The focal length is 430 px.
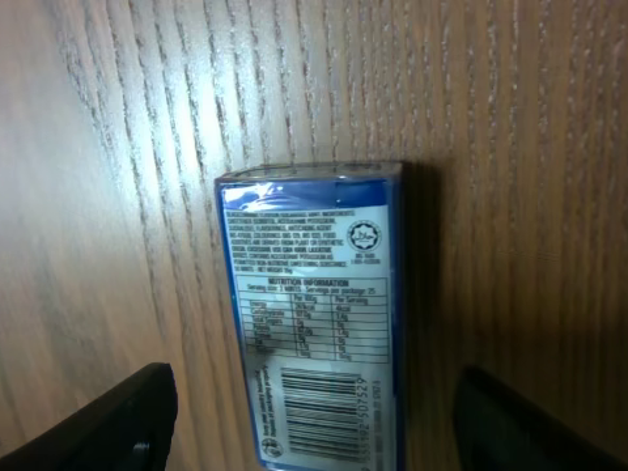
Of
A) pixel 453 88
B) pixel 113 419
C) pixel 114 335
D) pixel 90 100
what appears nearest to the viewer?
pixel 113 419

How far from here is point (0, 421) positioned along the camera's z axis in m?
0.170

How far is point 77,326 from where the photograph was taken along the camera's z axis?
0.142 meters

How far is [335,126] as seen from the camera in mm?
102

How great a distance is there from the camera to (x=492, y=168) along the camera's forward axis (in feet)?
0.312

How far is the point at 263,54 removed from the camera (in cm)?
10.0

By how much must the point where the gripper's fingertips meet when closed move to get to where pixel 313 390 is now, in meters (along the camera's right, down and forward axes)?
(0.001, 0.001, 0.001)

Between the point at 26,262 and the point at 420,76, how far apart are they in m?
0.136

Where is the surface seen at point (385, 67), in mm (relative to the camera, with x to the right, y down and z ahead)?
(16, -38, 95)

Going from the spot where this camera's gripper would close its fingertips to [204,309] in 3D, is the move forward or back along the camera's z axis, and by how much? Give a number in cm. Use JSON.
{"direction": "forward", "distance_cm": 3.2}

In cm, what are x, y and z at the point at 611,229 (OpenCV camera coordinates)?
(6.5, -0.1, 9.3)

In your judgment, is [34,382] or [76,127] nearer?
[76,127]

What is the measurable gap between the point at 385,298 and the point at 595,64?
6.3 centimetres

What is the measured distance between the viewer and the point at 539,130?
9.1cm

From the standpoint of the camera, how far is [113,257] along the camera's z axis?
130 millimetres

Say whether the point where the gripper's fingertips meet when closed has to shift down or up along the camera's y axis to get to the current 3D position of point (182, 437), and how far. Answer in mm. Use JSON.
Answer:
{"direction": "down", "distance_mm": 36}

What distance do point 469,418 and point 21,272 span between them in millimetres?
144

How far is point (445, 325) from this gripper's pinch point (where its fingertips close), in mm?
39

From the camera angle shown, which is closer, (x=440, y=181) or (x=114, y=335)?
(x=440, y=181)

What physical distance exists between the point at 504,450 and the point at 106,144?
11.9 centimetres

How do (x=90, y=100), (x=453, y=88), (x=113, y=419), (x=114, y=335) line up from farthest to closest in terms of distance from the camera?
1. (x=114, y=335)
2. (x=90, y=100)
3. (x=453, y=88)
4. (x=113, y=419)

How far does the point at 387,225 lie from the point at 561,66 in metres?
0.049

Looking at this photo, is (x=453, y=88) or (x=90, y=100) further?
(x=90, y=100)

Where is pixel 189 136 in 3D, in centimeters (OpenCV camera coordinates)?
(-3.3, -2.6, 11.1)

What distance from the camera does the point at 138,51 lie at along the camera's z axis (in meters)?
0.108

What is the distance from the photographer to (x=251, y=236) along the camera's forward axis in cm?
8.9

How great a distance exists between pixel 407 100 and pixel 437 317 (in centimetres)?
5.4
